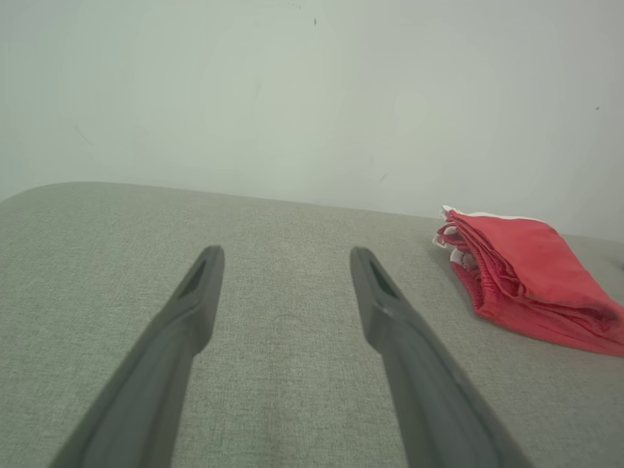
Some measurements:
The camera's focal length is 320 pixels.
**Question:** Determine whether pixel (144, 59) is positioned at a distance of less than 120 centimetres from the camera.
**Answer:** yes

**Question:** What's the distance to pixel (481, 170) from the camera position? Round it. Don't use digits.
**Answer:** sixty-nine centimetres

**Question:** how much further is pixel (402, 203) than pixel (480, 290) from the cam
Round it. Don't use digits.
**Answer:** thirty-eight centimetres

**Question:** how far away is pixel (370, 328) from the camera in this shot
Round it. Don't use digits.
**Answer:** nine centimetres

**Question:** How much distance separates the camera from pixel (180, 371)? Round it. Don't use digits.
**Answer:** seven centimetres

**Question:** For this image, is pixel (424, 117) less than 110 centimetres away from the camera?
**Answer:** yes

